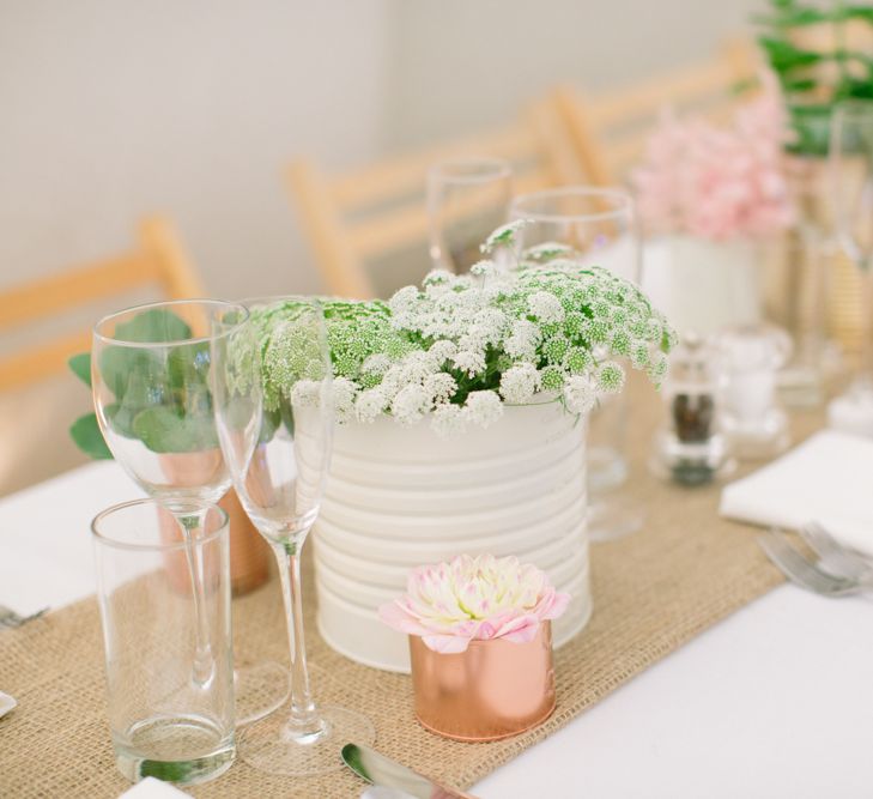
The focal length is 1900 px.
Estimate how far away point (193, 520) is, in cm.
90.6
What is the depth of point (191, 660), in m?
0.888
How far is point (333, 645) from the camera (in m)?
1.009
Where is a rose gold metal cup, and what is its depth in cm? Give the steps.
Pixel: (484, 686)
Edge pixels: (416, 696), (553, 678)
Span in the image = √((553 − 416)² + (696 − 678)²) = 138 px
Actual span ≈ 6.6 cm
Depth = focal length × actual span ÷ span in the image = 1900 × 6.6 ÷ 138 = 90.9 cm
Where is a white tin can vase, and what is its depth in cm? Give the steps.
Pixel: (448, 516)
Edge pixels: (316, 569), (584, 461)
Span in the image = √((584 − 316)² + (569 − 461)²) = 289 px
Actual span ≈ 14.6 cm
Depth = focal length × actual span ÷ span in the image = 1900 × 14.6 ÷ 289 = 96.0 cm
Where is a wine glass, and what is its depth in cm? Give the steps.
Pixel: (284, 498)
Edge pixels: (270, 301), (302, 775)
Span in the image = √((302 − 270)² + (775 − 301)²) = 475 px
Actual span ≈ 22.0 cm
Depth = focal length × actual span ÷ span in the image = 1900 × 22.0 ÷ 475 = 88.0 cm
